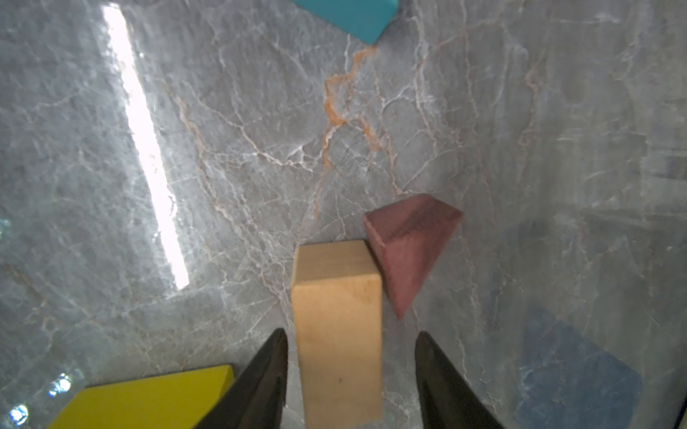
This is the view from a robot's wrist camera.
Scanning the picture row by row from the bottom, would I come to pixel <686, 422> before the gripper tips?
Yes.

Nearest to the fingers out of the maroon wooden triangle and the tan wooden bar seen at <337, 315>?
The tan wooden bar.

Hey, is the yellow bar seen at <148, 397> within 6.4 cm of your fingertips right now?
No.

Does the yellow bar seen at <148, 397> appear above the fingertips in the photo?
No.

